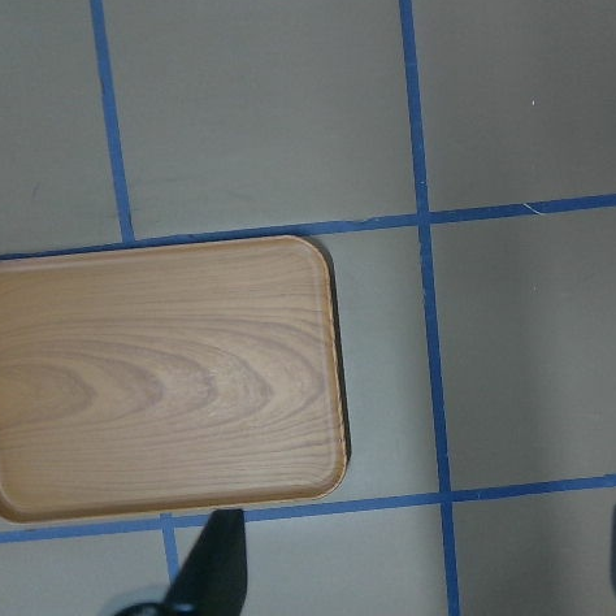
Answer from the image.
<question>you're the gripper. is the tray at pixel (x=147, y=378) less than 30 centimetres from your fingertips?</question>
<answer>No.</answer>
